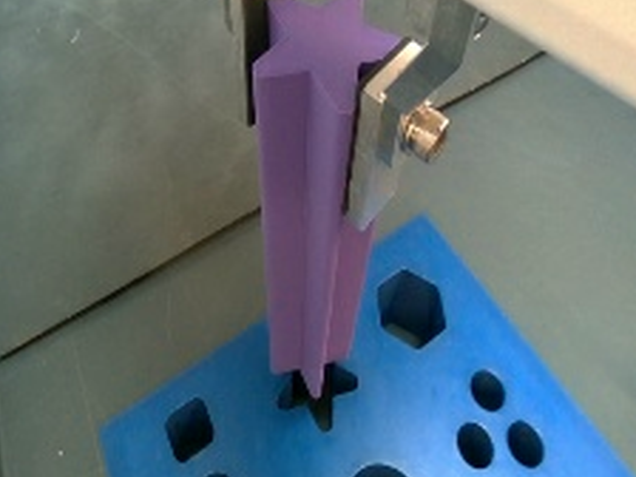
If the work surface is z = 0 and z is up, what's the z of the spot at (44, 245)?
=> around 3.8 cm
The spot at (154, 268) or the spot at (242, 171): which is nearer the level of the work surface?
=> the spot at (154, 268)
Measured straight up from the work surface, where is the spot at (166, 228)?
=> around 1.8 cm
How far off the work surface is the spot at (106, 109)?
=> around 8.0 cm
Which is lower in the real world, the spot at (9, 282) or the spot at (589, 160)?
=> the spot at (589, 160)
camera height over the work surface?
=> around 28.0 cm
